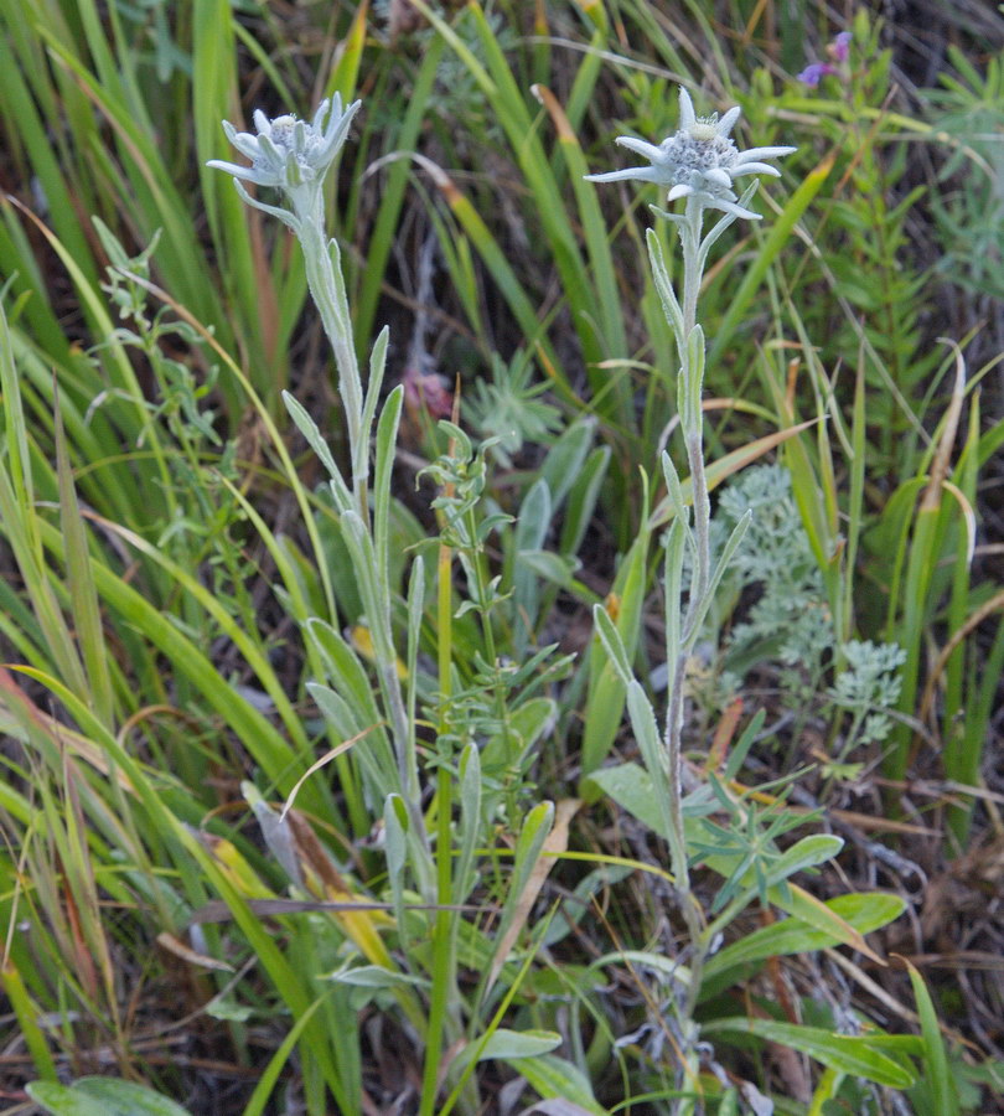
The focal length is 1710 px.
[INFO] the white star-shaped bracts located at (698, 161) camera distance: 33.3 cm
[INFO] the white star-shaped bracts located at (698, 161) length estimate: 4.1 cm
